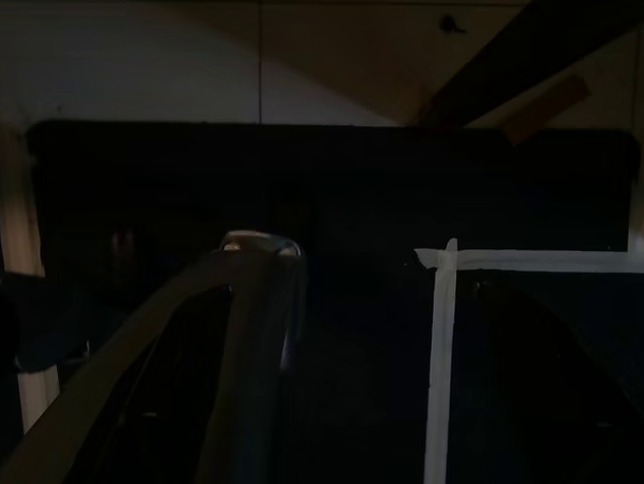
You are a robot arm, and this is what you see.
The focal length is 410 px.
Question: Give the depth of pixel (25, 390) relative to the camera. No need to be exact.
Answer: 66 centimeters

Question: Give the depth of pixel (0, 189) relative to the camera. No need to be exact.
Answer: 62 centimeters

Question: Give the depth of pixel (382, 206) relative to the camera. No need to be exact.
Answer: 64 centimeters

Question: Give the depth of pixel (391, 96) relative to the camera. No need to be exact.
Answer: 62 centimeters

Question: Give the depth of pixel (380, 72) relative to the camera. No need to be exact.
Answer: 62 centimeters

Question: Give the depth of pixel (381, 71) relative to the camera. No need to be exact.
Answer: 62 centimeters

